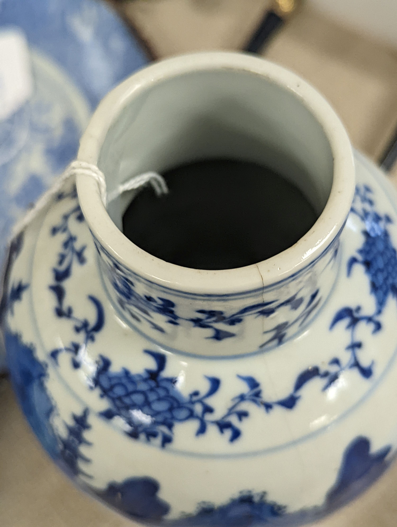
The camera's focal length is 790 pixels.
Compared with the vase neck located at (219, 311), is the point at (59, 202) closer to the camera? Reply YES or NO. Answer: NO.
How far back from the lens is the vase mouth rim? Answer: 255 millimetres.
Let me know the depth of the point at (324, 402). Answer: 294 millimetres.
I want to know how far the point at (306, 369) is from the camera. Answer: 296 millimetres.
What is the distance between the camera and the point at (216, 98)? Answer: 307 millimetres.
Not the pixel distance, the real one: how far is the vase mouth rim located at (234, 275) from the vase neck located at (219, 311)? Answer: 16 millimetres.
